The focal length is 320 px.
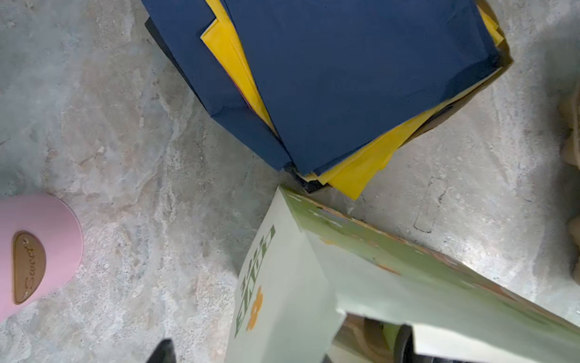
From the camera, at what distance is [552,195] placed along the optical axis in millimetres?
368

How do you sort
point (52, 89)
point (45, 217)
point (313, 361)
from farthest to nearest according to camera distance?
point (52, 89) → point (45, 217) → point (313, 361)

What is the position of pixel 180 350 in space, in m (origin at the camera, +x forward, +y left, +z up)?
(0.340, 0.123, -0.176)

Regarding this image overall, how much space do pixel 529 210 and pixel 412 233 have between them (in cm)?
11.6

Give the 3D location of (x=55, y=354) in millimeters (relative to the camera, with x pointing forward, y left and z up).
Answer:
(327, 269, -187)

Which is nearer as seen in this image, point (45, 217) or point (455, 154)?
point (45, 217)

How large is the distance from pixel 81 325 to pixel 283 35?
0.360 m

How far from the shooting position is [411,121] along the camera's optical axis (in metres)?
0.305

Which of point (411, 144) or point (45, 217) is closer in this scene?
point (45, 217)

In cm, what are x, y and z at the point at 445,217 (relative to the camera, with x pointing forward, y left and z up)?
(36.1, -15.7, -3.5)

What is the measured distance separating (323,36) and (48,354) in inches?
17.15

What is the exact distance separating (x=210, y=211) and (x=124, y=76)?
16.8cm

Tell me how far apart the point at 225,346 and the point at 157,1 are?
328 mm

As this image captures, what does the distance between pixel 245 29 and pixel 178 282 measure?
252mm

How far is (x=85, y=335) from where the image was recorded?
0.329 metres

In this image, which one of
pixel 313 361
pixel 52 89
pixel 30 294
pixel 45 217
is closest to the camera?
pixel 313 361

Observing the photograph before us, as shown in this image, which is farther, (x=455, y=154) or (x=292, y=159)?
(x=455, y=154)

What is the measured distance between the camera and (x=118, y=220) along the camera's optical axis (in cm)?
32.7

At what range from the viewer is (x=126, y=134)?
32.4cm

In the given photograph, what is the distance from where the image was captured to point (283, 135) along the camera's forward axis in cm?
28.7

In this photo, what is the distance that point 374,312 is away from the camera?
0.269 ft

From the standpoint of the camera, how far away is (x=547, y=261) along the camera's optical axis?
371 millimetres

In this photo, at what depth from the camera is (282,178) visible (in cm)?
34.3
